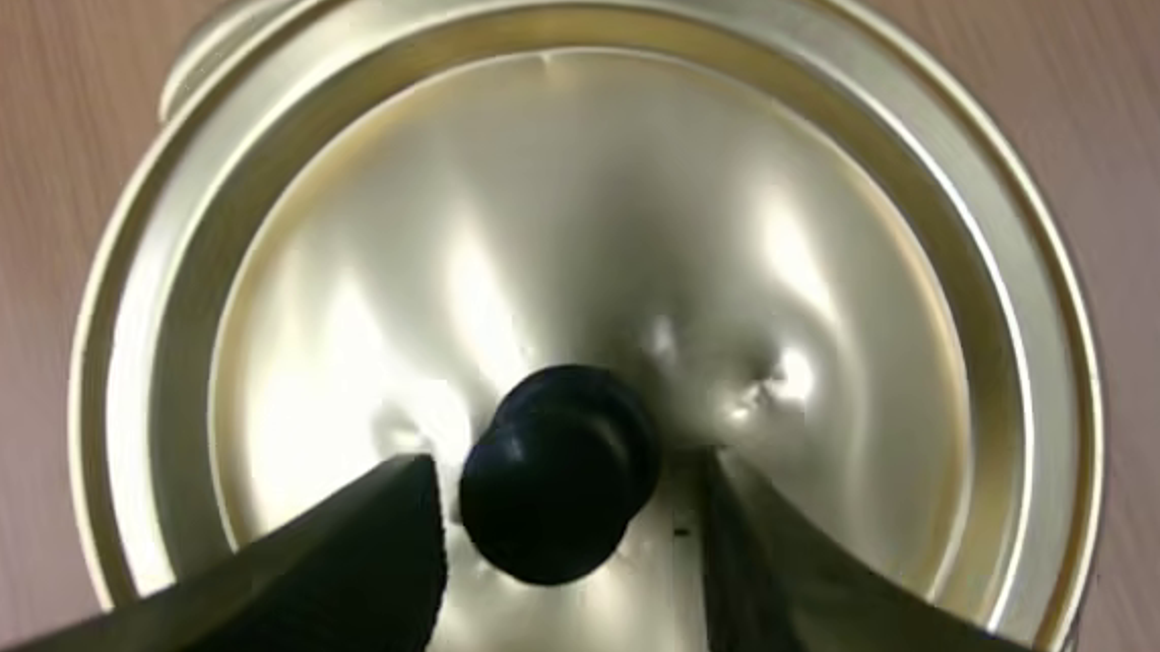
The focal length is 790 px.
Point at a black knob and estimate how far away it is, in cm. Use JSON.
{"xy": [563, 466], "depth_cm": 10.9}
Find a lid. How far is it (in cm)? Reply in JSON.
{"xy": [460, 169], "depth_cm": 15.1}
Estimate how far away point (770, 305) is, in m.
0.15
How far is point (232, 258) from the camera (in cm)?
15.0
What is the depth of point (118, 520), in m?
0.14
